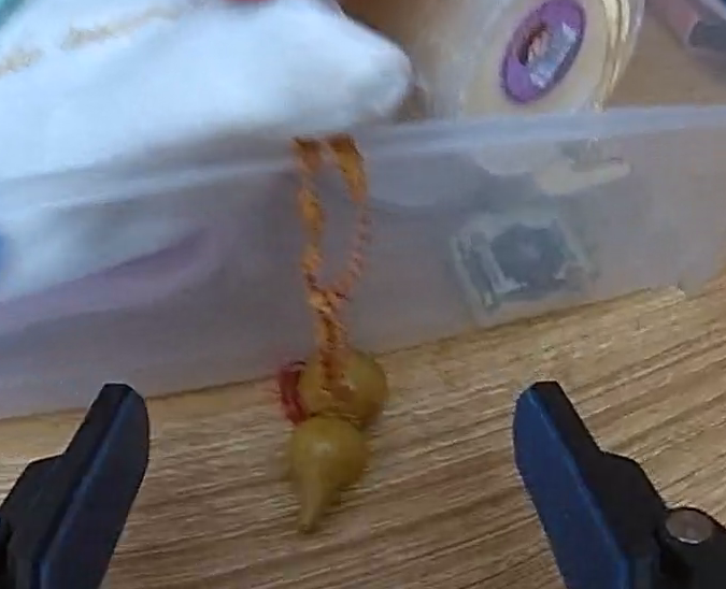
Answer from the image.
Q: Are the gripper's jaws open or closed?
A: The gripper's jaws are open, with a wide gap between them.
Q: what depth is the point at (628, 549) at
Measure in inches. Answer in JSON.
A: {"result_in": 2.9}
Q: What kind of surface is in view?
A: It's a light brown surface with a wood-grain pattern.
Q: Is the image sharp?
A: No, it's rather soft and blurry.
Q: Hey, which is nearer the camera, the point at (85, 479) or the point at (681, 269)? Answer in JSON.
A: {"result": "point at (85, 479)"}
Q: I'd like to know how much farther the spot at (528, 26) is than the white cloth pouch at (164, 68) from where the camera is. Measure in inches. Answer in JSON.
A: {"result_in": 1.5}
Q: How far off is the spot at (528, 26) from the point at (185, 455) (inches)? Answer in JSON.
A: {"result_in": 4.7}
